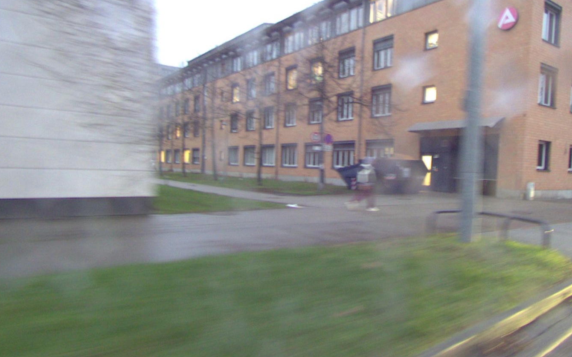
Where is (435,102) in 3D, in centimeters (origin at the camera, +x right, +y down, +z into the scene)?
(893, -434, 2474)

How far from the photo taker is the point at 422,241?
22.7 ft

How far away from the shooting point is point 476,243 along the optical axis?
7.04 meters

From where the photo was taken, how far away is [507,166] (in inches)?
824

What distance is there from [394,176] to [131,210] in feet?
48.2

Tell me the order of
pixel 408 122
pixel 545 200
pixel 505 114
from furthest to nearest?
pixel 408 122, pixel 505 114, pixel 545 200

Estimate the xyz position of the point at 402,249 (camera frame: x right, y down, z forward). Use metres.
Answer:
(1.71, 1.01, 6.10)

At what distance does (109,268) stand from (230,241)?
4197 millimetres

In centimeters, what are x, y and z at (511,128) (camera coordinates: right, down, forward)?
(1142, -245, 2076)

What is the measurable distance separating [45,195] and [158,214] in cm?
229

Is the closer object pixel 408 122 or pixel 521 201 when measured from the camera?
pixel 521 201

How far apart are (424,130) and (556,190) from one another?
7903 mm

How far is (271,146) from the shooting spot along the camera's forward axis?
4149cm

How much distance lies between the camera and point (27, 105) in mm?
9053

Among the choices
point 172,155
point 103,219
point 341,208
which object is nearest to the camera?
point 103,219

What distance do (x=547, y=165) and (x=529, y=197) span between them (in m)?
3.02

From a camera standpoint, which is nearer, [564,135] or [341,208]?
[341,208]

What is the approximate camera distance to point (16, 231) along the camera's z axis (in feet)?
24.5

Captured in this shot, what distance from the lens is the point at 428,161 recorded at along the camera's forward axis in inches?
1065

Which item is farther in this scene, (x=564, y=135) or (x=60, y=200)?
(x=564, y=135)

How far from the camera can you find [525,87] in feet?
66.3

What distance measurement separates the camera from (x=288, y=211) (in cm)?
1138

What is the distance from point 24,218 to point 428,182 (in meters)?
23.4
